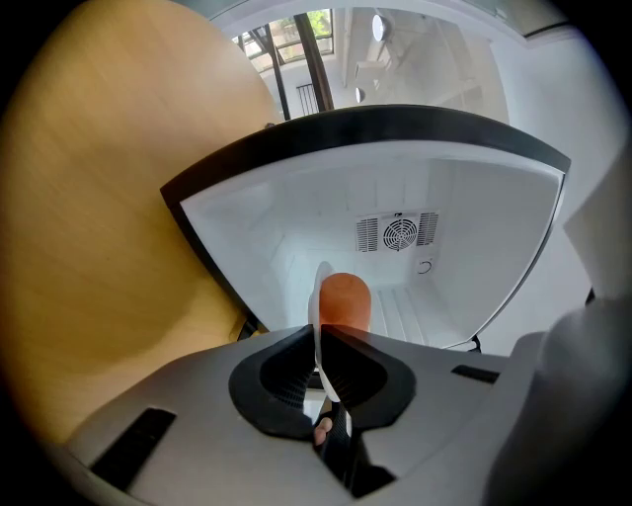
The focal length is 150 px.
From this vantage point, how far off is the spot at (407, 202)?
277 millimetres
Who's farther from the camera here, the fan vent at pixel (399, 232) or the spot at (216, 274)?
The fan vent at pixel (399, 232)
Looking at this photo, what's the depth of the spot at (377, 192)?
273 millimetres
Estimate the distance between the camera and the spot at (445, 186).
244 millimetres
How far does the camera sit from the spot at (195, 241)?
123 millimetres
